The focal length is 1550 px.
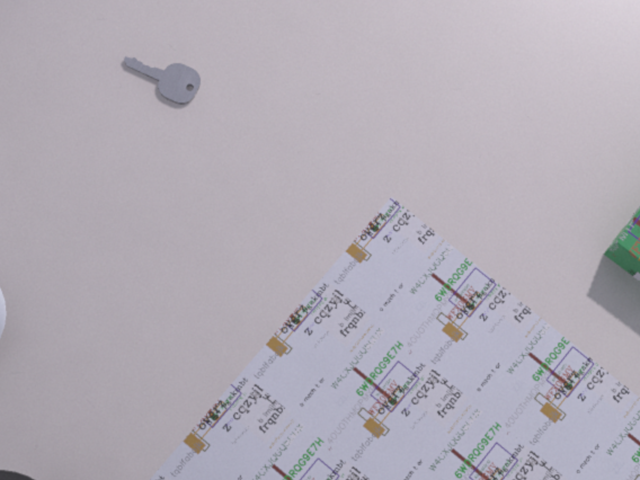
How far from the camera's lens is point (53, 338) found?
0.782m

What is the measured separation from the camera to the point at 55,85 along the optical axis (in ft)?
2.666

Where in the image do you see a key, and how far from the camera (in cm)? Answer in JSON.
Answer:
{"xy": [170, 80], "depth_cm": 81.3}

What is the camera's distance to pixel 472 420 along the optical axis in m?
0.783

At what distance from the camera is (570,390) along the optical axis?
0.790 meters

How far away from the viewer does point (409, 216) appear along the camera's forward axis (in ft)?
2.645

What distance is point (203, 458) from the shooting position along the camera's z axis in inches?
30.39

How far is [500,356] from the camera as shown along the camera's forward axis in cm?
79.2

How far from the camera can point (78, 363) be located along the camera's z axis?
779 mm
